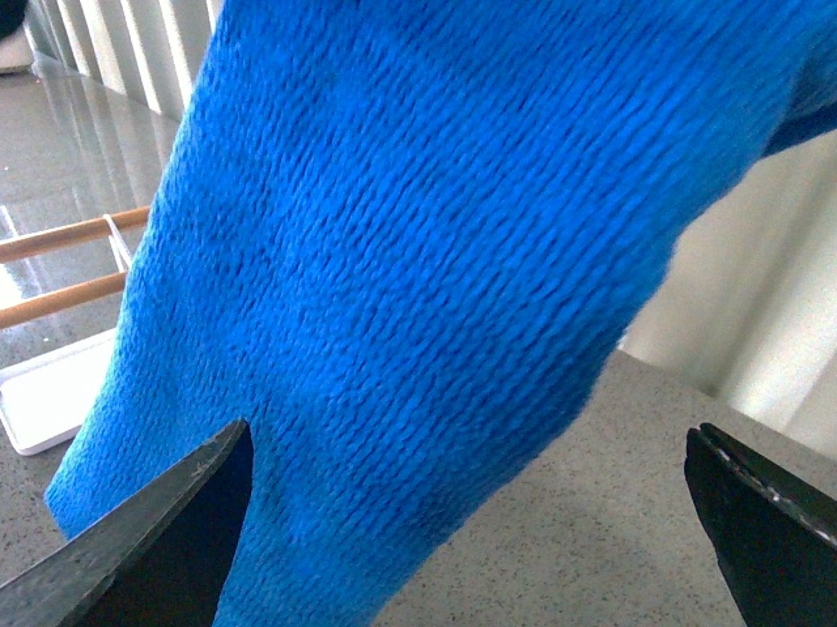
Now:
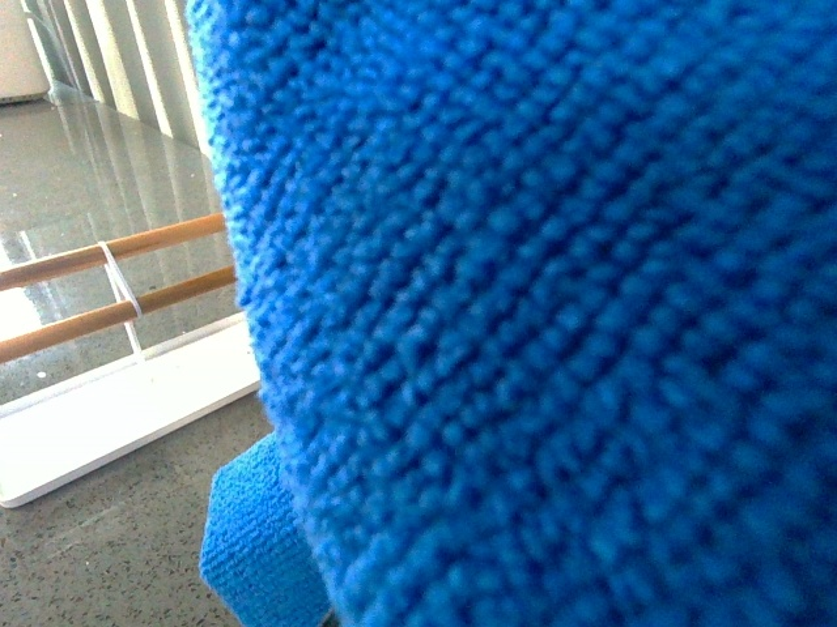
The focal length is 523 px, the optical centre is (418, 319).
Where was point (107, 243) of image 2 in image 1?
[111, 216]
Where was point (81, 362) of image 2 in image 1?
[83, 328]
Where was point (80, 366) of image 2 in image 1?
[82, 332]
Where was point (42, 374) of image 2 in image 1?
[47, 339]
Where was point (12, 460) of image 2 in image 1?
[25, 414]
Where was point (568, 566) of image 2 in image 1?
on the gripper
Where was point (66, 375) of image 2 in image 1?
[69, 340]
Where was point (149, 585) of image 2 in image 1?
hidden
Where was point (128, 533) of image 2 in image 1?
hidden
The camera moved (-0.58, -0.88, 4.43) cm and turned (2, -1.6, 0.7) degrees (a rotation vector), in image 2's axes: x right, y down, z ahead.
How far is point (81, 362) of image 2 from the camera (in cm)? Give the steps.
Match in image 1: (83, 328)
Lens distortion: small
With the camera's turn undone = (83, 328) rotated by (-2, 1.6, -0.7) degrees = (103, 350)
Disparity in x = 103 - 81 = 22 px
Pixels from centre = 103 - 418 = -315 px
Depth = (focal length × move right - pixels from centre × move ahead) / disparity = (523 × (-0.58) - (-315) × 4.43) / 22 = (-303.34 - (-1395.45)) / 22 = 1092.11 / 22 = 49.6 cm
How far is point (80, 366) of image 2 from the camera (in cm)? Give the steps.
Match in image 1: (82, 332)
Lens distortion: small
With the camera's turn undone = (82, 332) rotated by (-2, 1.6, -0.7) degrees = (102, 354)
Disparity in x = 102 - 80 = 22 px
Pixels from centre = 102 - 418 = -316 px
Depth = (focal length × move right - pixels from centre × move ahead) / disparity = (523 × (-0.58) - (-316) × 4.43) / 22 = (-303.34 - (-1399.88)) / 22 = 1096.54 / 22 = 49.8 cm
